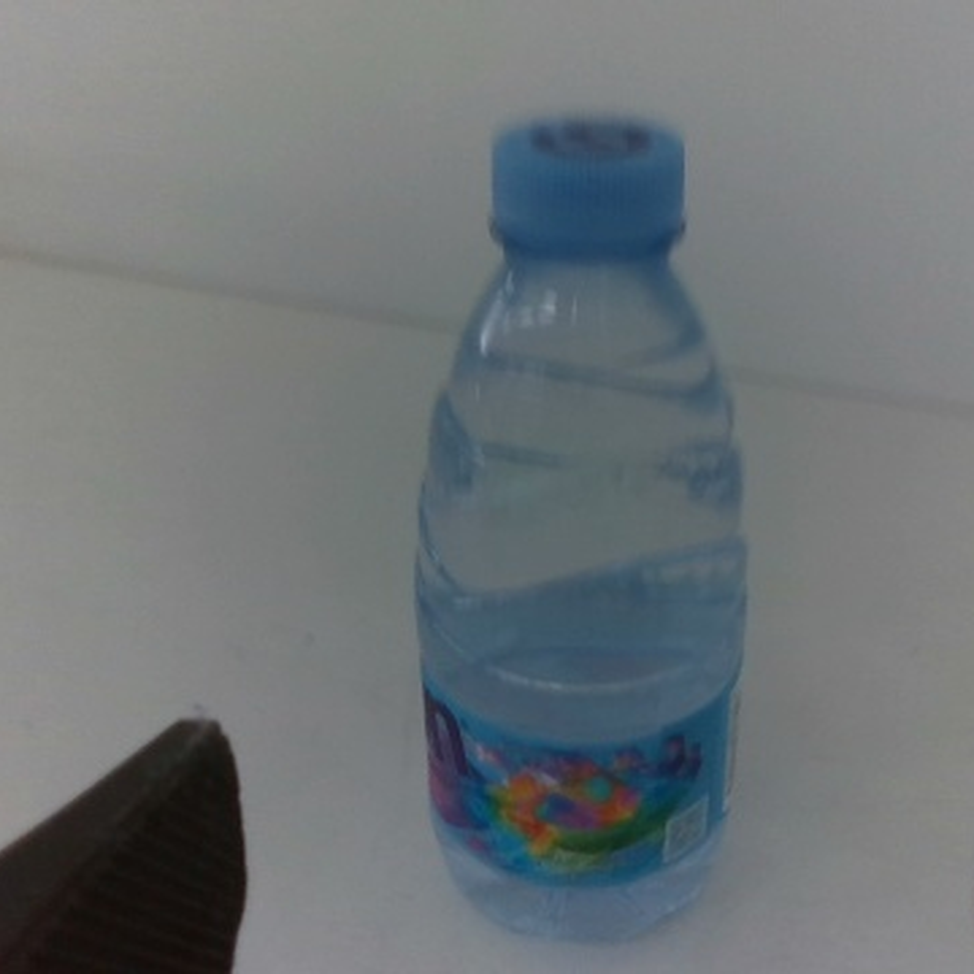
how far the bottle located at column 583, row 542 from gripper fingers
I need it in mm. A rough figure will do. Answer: 91 mm.
